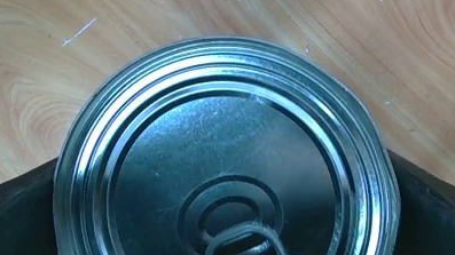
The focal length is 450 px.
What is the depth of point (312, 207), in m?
0.109
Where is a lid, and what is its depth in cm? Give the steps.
Location: (227, 204)
Edge pixels: (54, 206), (398, 206)
Span in pixels = 398 - 54 = 344 px
True span ~ 8.5 cm
Depth = focal length * true span / span in pixels = 450 * 8.5 / 344 = 11.1 cm
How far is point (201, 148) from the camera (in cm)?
11.1
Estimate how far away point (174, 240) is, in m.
0.110
